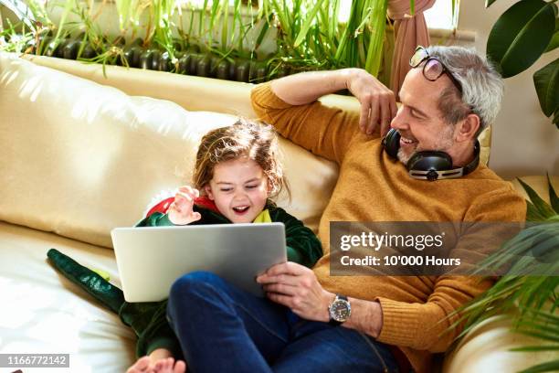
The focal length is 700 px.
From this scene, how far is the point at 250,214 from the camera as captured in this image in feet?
5.33

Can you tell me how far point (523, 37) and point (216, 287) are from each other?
1.05m

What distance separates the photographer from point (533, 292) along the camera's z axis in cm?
128

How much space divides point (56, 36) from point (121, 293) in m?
1.23

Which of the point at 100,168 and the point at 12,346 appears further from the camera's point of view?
the point at 100,168

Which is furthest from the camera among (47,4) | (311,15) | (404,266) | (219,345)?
(47,4)

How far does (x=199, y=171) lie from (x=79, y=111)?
1.68 feet

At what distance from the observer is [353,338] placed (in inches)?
58.4

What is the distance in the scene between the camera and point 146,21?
8.25ft

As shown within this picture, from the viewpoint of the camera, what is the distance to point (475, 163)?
1658mm

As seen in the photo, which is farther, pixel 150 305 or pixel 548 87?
pixel 548 87

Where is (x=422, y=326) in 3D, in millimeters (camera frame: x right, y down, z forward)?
(299, 293, 1459)

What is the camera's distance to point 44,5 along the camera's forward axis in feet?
8.22

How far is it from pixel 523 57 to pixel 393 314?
2.56 feet

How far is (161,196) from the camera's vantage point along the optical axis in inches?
72.9

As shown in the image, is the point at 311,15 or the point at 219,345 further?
the point at 311,15

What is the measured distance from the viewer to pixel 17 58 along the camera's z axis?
210 cm

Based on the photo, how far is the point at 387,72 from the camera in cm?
224

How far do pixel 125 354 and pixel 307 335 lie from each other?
407 millimetres

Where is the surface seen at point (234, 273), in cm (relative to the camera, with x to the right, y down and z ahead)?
(-9, 18, 145)

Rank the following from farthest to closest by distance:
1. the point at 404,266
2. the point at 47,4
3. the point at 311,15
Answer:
the point at 47,4, the point at 311,15, the point at 404,266

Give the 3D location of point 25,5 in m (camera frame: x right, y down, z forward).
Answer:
(-0.86, -0.62, 2.37)

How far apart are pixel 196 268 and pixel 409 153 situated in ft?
2.04
